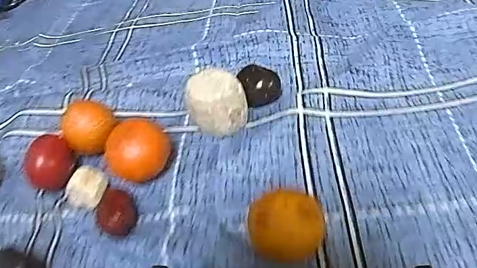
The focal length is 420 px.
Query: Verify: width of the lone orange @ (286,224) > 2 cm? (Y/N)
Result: Y
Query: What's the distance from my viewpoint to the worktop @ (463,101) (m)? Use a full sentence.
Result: The camera sees the worktop @ (463,101) at a depth of 0.231 m.
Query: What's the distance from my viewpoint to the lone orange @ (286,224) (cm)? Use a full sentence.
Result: The lone orange @ (286,224) has a depth from the camera of 16.0 cm.
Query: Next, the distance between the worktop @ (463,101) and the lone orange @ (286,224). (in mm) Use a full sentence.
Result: The direct distance between the worktop @ (463,101) and the lone orange @ (286,224) works out to 141 mm.
